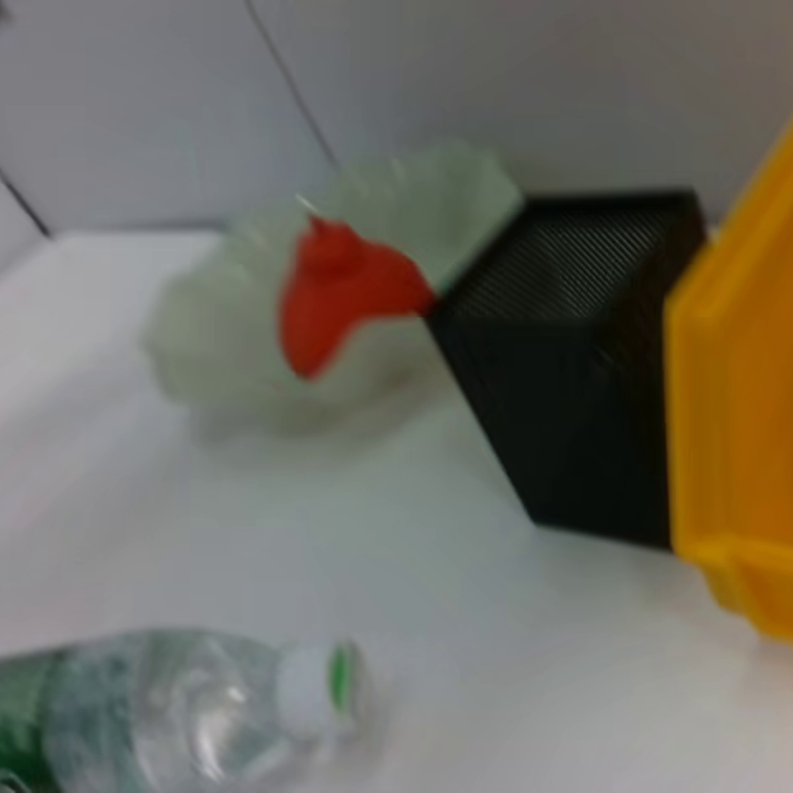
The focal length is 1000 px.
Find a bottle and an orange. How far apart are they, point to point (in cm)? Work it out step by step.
Bottle: at (195, 721), depth ≈ 33.1 cm
Orange: at (336, 289), depth ≈ 48.4 cm
Gap across the image ≈ 16.0 cm
Depth gap = 48.4 - 33.1 = 15.3 cm
Distance = √(gap across the image² + depth gap²) = √(16.0² + 15.3²) = 22.1 cm
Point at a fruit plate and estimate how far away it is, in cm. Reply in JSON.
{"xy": [208, 331], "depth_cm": 54.9}
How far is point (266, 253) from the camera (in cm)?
59.4
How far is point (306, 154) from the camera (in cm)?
66.3
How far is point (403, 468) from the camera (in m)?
0.459
